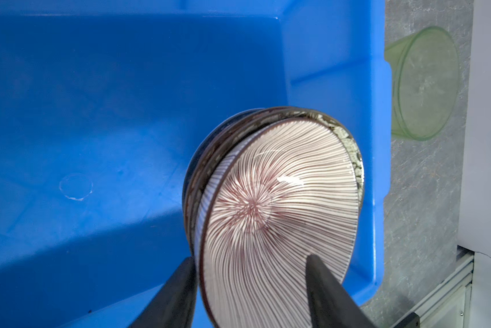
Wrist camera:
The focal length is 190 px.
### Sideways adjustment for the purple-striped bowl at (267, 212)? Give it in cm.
right 1.5cm

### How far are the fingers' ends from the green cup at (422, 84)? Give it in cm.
approximately 18.3cm

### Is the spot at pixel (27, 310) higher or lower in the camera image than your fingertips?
lower

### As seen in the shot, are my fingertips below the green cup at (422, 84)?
yes

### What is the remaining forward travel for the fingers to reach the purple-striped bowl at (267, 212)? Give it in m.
approximately 0.049m

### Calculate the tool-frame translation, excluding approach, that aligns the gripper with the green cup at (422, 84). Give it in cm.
right 13.9cm, then up 6.8cm

